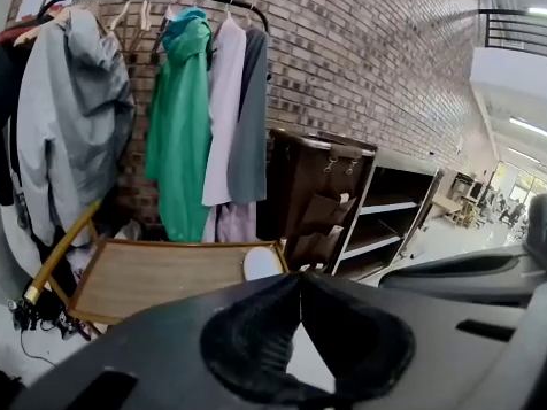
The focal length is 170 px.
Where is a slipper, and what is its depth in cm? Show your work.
Position in the image: (263, 262)
Edge pixels: (244, 266), (277, 259)
Apparent size = √((277 - 244)² + (266 - 259)²) = 34 px
True size ≈ 10.4 cm
Depth = focal length × true size / apparent size = 170 × 10.4 / 34 = 52.0 cm
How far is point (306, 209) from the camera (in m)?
0.636
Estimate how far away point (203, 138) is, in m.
0.429
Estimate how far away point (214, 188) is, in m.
0.472
